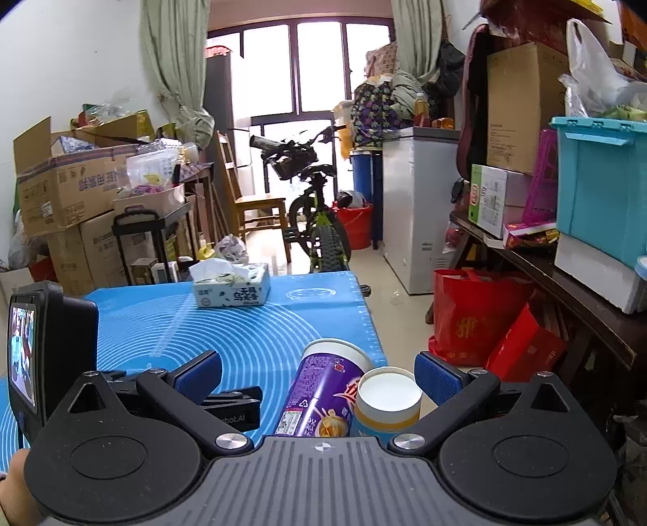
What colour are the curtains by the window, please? Pale green
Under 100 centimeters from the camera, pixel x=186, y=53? No.
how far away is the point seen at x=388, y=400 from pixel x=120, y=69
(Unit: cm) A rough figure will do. 218 centimeters.
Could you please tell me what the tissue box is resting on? The table with the blue covering
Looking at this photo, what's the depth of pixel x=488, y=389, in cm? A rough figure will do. 8 centimeters.
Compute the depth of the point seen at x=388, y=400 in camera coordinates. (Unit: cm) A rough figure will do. 21 centimeters.
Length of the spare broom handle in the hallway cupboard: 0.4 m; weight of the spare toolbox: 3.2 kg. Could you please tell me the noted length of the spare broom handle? 0.4 m
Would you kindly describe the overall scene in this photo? This is a cluttered room with a blue-covered table in front, holding a tissue box and a couple of containers. Cardboard boxes are piled on the left, and bags, boxes and a storage bin crowd the shelf on the right. A bicycle stands further back near a bright window with green curtains.
